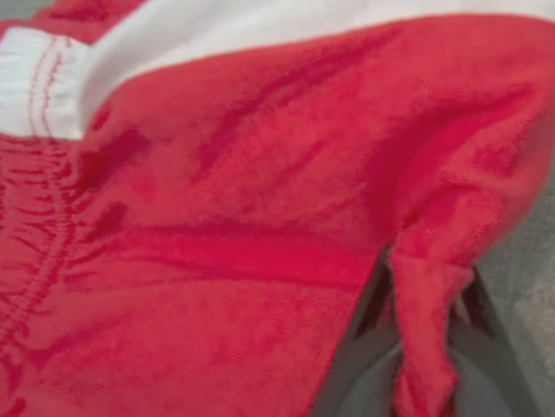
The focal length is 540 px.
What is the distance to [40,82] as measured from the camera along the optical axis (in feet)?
0.52

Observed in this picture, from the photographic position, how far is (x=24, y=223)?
16.0 centimetres

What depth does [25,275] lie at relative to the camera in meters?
0.16

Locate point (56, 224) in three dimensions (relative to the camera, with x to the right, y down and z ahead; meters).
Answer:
(-0.056, 0.004, 0.155)

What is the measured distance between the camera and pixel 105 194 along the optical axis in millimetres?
149

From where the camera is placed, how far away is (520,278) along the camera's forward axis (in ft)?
0.34

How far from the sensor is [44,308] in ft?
0.51

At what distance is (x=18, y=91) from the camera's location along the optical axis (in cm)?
16.0

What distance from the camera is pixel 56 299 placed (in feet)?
0.50

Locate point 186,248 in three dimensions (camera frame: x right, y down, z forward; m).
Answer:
(-0.020, 0.010, 0.133)

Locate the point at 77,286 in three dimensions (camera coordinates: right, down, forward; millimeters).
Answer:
(-49, 20, 151)

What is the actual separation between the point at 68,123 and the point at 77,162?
0.037ft

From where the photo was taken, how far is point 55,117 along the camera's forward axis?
155 millimetres
